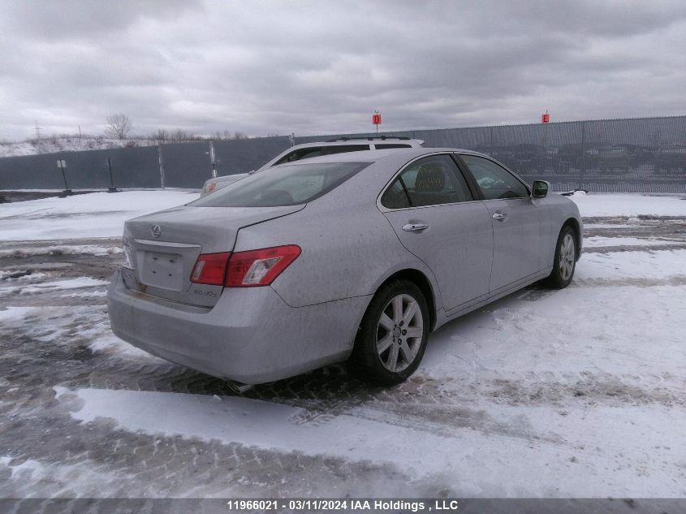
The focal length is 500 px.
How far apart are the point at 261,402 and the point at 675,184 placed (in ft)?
59.9

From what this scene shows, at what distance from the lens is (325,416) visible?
2.90 meters

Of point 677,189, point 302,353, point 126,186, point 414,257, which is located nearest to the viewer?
point 302,353

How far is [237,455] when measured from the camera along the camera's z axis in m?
2.54

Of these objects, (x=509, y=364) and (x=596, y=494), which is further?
(x=509, y=364)

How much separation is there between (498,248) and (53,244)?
8.80 m

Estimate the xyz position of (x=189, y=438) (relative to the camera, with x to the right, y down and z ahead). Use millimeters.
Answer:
(-833, 983, 2705)

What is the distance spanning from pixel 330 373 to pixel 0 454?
1.93m

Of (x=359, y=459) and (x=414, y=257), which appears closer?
(x=359, y=459)

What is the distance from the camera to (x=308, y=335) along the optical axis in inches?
106

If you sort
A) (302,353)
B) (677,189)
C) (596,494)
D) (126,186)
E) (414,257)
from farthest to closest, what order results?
(126,186)
(677,189)
(414,257)
(302,353)
(596,494)

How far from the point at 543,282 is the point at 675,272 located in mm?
1921

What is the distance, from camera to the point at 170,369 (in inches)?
142

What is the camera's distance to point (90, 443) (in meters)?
2.67

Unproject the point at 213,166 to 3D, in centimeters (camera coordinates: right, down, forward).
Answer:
(-584, -412, 2255)

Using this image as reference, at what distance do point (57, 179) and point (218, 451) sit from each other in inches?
1387

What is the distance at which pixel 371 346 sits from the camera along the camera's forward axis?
298 cm

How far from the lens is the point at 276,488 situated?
2.27 m

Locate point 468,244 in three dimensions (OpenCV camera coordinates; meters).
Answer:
(0.94, -0.10, 3.74)

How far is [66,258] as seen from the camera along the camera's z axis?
26.0 ft

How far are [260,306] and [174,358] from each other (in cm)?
70

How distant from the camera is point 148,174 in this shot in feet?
85.7

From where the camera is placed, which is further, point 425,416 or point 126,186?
point 126,186
